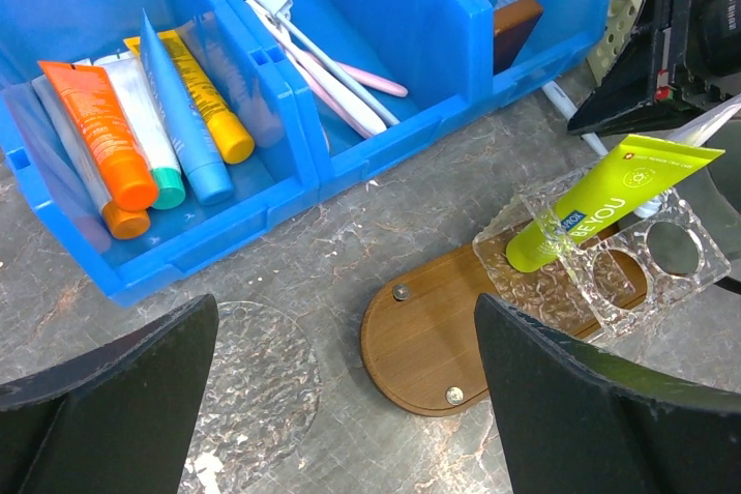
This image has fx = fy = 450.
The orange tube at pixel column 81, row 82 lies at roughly 0.329 m from the camera.
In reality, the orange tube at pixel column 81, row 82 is 0.033 m wide.
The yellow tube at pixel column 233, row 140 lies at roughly 0.338 m from the camera.
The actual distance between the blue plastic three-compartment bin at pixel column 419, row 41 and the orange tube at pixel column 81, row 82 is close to 0.262 m.
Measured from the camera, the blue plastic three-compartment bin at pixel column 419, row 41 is 0.362 m away.
